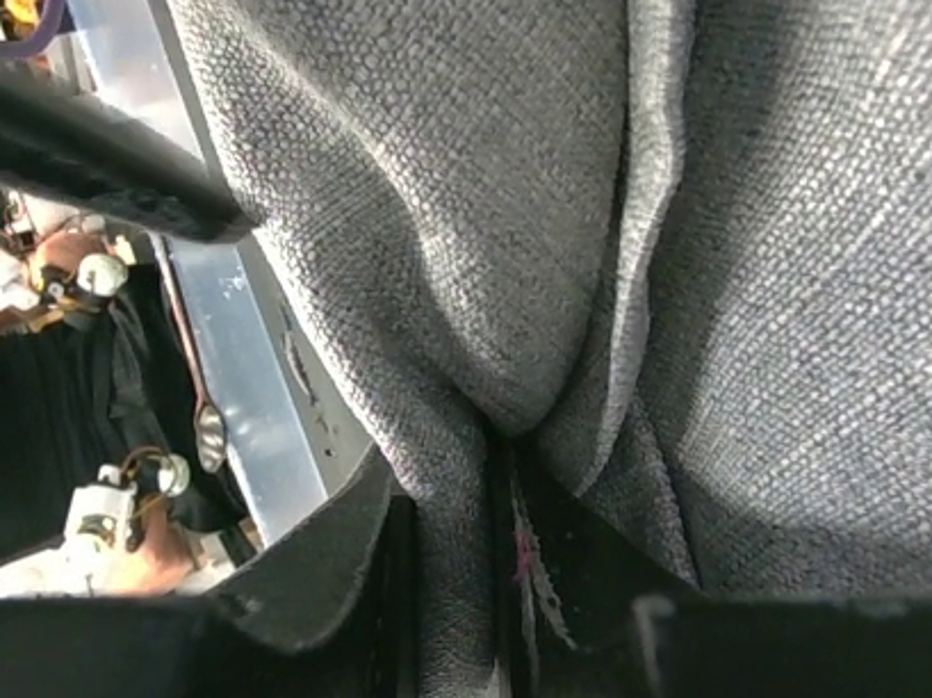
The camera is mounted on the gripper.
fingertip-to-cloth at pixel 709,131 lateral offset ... Right by 2.5 cm.
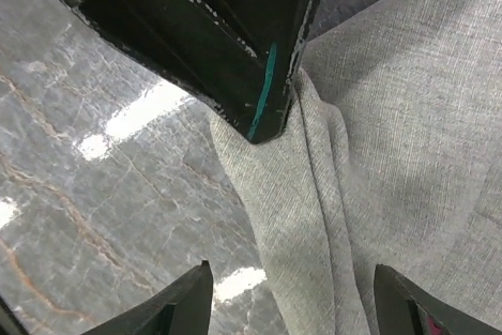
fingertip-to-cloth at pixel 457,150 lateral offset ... Right by 7.0 cm.
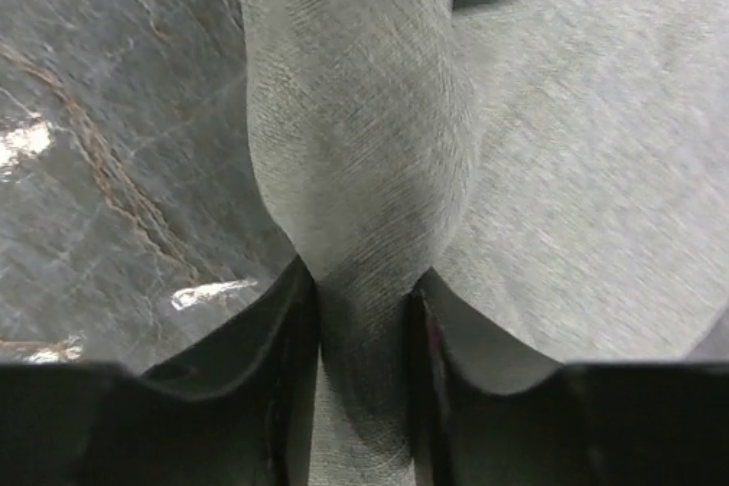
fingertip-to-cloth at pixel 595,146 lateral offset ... Right by 7.4 cm.
